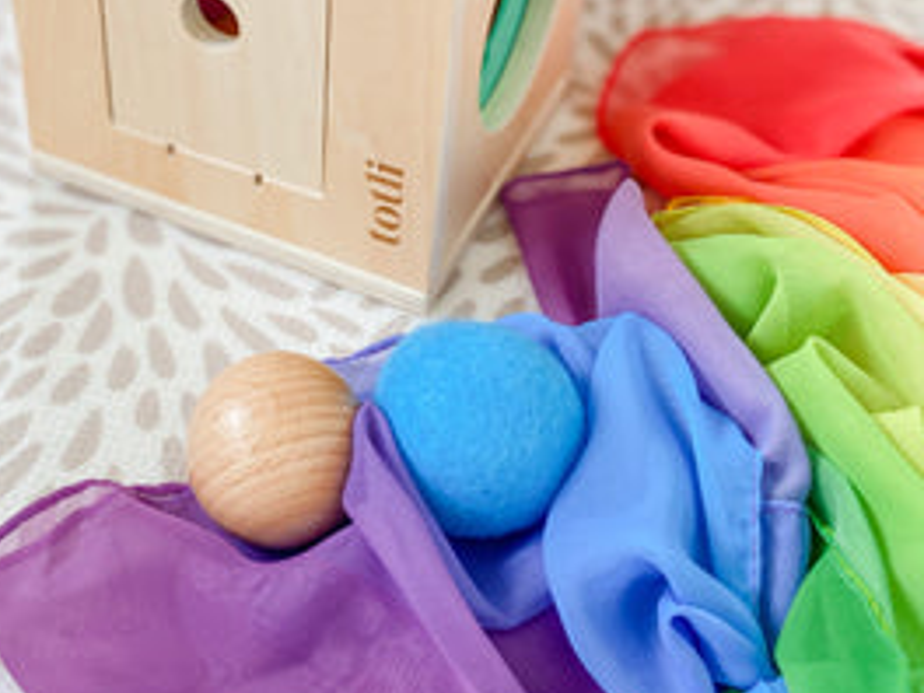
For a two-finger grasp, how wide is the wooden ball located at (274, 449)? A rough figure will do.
0.05 m
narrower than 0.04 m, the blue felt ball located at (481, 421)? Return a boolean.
false
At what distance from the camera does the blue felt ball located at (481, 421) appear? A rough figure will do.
0.49 m
